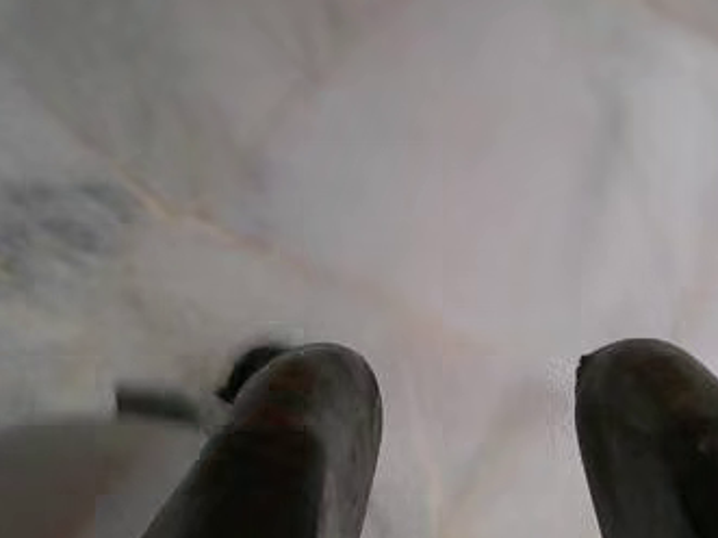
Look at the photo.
Operator: How far from the camera would you say point [98, 55] is? Round it. Don't use digits.
Robot: sixty-six centimetres
Operator: From the camera, how far is point [315, 330]? Round it. Don't use digits.
Robot: sixty-five centimetres
Operator: Checking: how far is point [395, 205] from my camera right now? Round it. Don't use digits.
Robot: sixty-six centimetres
Operator: If I'm looking through this camera, how far away is point [5, 339]? Round it. Don't use digits.
Robot: sixty-six centimetres
